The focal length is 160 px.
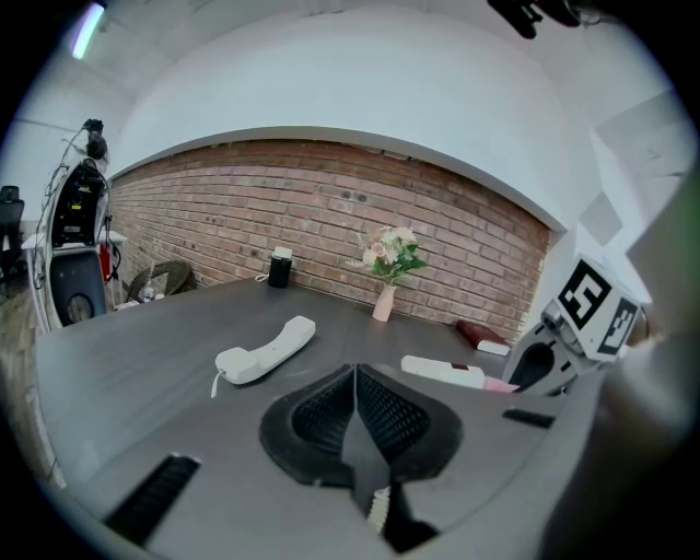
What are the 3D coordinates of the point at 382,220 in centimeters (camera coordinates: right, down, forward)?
(13.1, -26.0, 67.4)

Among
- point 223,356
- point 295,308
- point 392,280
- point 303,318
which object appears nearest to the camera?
point 223,356

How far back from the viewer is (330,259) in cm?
71.8

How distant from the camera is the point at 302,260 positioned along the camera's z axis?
0.731 meters

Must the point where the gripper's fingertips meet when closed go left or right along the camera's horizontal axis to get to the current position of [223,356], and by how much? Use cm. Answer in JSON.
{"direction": "left", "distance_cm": 17.2}

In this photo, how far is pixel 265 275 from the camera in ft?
2.241

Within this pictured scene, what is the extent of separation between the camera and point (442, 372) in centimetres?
22.4

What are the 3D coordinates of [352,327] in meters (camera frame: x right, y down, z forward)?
(0.003, 0.135, 0.466)

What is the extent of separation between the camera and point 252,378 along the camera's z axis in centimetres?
18.0

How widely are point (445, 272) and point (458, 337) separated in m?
0.283

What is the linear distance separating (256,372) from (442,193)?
33.84 inches

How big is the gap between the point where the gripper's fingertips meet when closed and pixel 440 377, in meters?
0.192

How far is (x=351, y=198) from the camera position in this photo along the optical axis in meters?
0.672

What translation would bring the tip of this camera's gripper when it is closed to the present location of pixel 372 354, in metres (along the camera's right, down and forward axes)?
(0.039, 0.114, 0.243)

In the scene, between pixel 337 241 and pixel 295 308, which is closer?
pixel 295 308

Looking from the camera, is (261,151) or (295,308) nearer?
(295,308)

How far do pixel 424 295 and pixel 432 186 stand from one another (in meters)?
0.491

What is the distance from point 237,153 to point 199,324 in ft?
3.182

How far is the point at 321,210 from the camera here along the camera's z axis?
692 mm

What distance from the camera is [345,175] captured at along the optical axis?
2.159 feet

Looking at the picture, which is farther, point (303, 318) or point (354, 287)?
point (354, 287)

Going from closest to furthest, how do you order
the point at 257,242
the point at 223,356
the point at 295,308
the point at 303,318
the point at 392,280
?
the point at 223,356 → the point at 303,318 → the point at 295,308 → the point at 392,280 → the point at 257,242

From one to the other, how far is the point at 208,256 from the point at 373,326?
988 mm

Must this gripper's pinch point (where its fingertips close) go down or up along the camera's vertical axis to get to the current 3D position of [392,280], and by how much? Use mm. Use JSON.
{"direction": "up", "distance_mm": 55}

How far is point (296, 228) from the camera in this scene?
0.713 meters

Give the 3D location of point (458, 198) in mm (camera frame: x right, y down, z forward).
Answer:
(483, -373, 621)

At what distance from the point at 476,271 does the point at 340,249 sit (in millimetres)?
636
